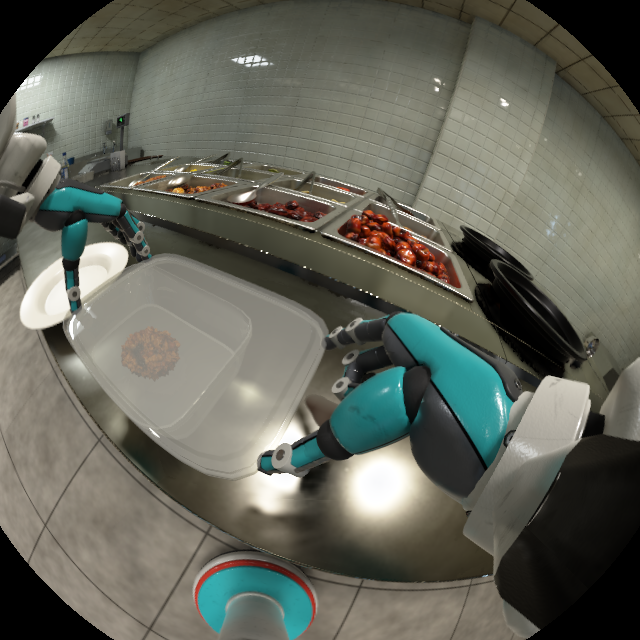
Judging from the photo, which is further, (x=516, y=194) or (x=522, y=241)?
(x=522, y=241)

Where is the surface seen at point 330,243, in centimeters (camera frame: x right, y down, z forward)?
(1.8, -13.3, 38.5)

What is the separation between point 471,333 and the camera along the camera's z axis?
0.955 feet

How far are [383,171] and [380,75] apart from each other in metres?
0.877

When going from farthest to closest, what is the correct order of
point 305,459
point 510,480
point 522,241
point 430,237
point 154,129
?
1. point 154,129
2. point 522,241
3. point 430,237
4. point 305,459
5. point 510,480

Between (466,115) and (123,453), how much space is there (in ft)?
6.730

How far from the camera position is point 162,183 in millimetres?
567

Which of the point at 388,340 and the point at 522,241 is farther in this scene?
the point at 522,241

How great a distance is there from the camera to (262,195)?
62.7 centimetres

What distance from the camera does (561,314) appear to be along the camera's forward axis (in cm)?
45.6

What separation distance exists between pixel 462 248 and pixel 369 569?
879 mm

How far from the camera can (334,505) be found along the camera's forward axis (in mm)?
122

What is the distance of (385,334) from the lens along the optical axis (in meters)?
0.079

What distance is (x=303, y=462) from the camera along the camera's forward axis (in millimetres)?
68

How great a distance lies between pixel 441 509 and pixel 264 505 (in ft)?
0.459

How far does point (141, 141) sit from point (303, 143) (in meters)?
2.699

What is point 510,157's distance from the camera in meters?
0.925

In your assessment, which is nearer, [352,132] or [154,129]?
[352,132]

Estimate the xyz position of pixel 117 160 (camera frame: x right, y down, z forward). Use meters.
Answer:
(-1.249, -0.984, 0.763)

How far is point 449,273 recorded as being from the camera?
49.1 cm

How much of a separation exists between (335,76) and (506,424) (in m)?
2.255

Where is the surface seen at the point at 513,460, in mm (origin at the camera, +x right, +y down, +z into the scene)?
(32, 23, 23)

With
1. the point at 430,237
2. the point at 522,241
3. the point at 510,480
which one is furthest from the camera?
the point at 522,241
